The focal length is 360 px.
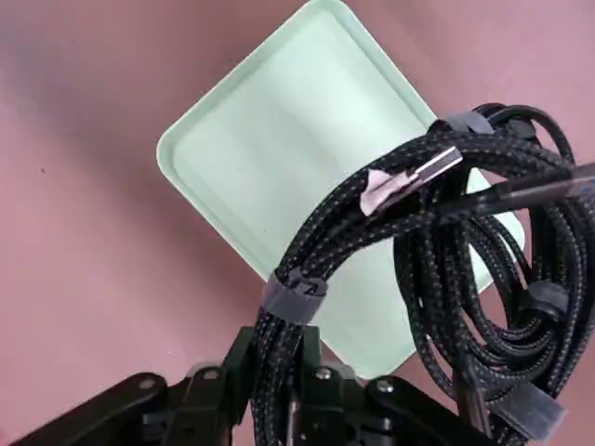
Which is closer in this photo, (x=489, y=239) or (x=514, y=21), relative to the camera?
(x=489, y=239)

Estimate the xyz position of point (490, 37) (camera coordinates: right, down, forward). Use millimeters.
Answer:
(216, -216, 404)

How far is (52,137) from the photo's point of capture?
0.385m

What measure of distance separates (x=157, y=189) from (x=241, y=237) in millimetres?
107

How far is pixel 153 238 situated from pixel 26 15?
0.261 meters

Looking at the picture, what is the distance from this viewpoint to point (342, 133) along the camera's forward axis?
0.402 meters

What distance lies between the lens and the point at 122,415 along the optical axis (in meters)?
0.091

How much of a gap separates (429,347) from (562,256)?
0.216 ft

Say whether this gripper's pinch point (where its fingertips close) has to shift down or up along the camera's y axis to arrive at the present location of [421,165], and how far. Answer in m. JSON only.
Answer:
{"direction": "up", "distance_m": 0.071}

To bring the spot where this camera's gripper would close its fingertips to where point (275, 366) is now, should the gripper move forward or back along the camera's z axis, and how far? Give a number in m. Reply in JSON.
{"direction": "back", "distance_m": 0.028}

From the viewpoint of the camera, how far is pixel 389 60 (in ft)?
1.287

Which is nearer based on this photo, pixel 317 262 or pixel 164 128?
pixel 317 262

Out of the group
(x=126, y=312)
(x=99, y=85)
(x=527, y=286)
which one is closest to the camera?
(x=527, y=286)

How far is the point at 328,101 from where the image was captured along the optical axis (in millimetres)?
398

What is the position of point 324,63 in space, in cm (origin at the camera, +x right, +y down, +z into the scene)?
(2.8, -18.0, 39.3)

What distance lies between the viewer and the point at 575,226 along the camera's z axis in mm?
138

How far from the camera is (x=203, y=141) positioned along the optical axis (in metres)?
0.394

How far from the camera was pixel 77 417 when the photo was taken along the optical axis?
0.089 meters

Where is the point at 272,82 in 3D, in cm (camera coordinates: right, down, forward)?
(-2.9, -15.9, 39.2)

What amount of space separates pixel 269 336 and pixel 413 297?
0.202 ft

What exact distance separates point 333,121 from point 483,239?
10.69 inches

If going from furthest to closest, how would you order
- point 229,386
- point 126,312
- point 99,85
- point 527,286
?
point 126,312 → point 99,85 → point 527,286 → point 229,386

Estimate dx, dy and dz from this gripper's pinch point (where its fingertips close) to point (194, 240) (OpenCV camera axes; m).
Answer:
(-0.110, -0.037, 0.252)

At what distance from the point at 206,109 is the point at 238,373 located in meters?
0.335

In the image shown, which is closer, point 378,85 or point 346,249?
point 346,249

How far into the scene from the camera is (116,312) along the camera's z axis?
411mm

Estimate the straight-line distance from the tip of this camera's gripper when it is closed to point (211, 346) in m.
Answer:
0.297
